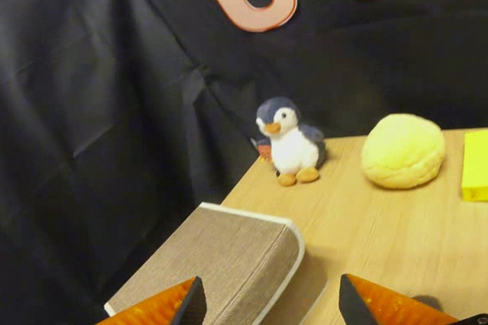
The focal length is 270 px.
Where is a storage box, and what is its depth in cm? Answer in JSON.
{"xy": [221, 266], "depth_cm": 31.0}
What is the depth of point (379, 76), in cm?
65.2
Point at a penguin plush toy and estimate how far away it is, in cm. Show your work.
Location: (290, 143)
Opposite edges: (270, 148), (317, 129)
Apparent span = sqrt((317 - 270)**2 + (148 - 129)**2) = 51 px
Physical span ~ 12.4 cm
Depth = focal length * physical span / apparent span = 270 * 12.4 / 51 = 65.6 cm
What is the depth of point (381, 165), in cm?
47.8
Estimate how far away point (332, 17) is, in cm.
59.3
